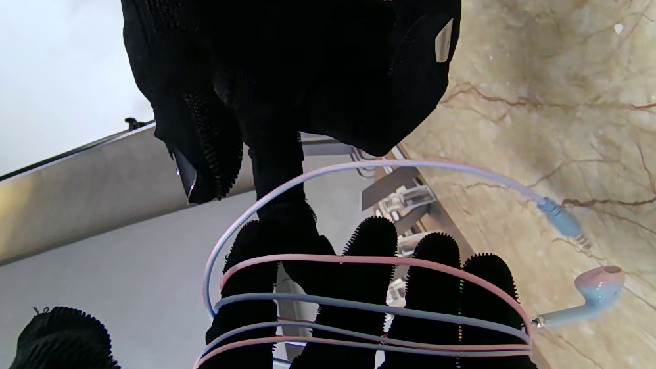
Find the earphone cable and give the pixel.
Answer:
(357, 334)

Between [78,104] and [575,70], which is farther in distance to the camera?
[78,104]

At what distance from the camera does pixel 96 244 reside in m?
0.741

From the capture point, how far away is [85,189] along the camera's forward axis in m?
0.884

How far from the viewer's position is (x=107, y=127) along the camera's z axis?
5.408ft

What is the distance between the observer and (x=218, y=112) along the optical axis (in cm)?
10.7

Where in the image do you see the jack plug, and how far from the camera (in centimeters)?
[562,220], 27.8 centimeters

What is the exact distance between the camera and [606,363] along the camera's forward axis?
29.9 cm

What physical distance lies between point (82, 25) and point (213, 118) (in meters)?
1.656

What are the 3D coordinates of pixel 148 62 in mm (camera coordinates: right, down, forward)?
(-52, -35, 104)

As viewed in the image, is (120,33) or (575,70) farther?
(120,33)

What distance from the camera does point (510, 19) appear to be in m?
0.291

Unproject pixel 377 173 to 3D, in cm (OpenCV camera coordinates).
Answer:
(10.1, -2.1, 75.3)

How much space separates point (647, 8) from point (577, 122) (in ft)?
0.271

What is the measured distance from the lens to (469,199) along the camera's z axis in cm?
47.9

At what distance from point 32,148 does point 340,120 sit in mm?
2044

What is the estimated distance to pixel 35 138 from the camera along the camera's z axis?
161.1 centimetres

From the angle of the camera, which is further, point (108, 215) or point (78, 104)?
point (78, 104)

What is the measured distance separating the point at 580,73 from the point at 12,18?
1772mm
